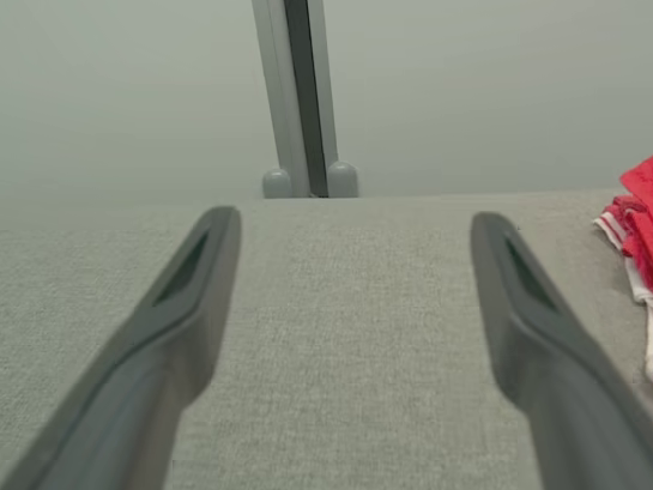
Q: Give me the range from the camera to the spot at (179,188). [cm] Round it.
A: 79 cm.
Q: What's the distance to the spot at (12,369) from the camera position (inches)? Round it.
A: 11 in.
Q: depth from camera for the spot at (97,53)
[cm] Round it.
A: 71 cm.
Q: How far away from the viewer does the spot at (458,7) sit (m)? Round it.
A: 0.64 m.
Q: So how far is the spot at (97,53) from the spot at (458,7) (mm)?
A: 429 mm.
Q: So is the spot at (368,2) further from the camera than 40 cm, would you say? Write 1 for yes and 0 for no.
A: 1
